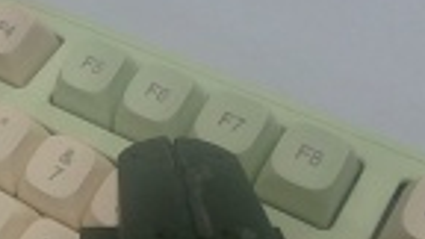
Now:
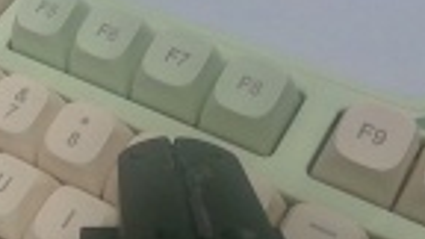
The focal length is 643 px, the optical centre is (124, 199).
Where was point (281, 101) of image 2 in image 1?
[343, 173]
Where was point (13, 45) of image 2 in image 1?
[56, 102]
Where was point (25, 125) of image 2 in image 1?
[70, 189]
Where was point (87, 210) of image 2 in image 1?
out of view
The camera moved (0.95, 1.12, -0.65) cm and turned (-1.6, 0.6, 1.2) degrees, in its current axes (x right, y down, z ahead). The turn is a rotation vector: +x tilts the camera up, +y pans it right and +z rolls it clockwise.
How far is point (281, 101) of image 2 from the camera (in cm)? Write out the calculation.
Match in image 1: (343, 173)
Lens distortion: small
With the camera's turn undone = (343, 173) rotated by (1.6, -0.6, -1.2) degrees = (335, 151)
Parallax in x = 335 - 281 = 54 px
Pixels from centre = 335 - 124 = 211 px
Depth = (focal length × move right - pixels from centre × move ahead) / parallax = (643 × 0.95 - 211 × (-0.65)) / 54 = (610.85 - (-137.15)) / 54 = 748 / 54 = 13.9 cm
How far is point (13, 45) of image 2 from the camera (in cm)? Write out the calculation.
Match in image 1: (56, 102)
Lens distortion: small
With the camera's turn undone = (56, 102) rotated by (1.6, -0.6, -1.2) degrees = (47, 85)
Parallax in y = 85 - 45 = 40 px
Pixels from centre = 85 - 199 = -114 px
Depth = (focal length × move down - pixels from centre × move ahead) / parallax = (643 × 1.12 - (-114) × (-0.65)) / 40 = (720.16 - 74.1) / 40 = 646.06 / 40 = 16.2 cm
